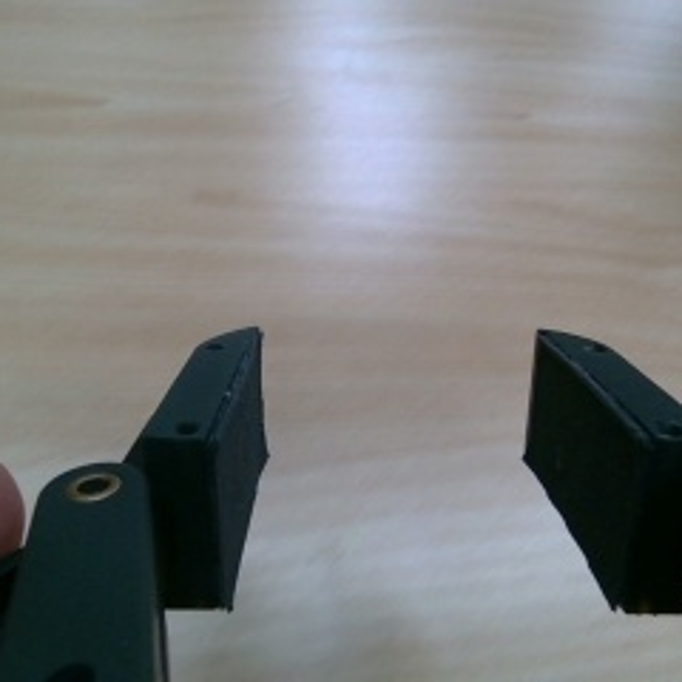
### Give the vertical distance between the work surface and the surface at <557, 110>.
0.0 centimeters

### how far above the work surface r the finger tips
5.1 centimeters

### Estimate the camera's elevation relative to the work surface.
14.4 centimeters

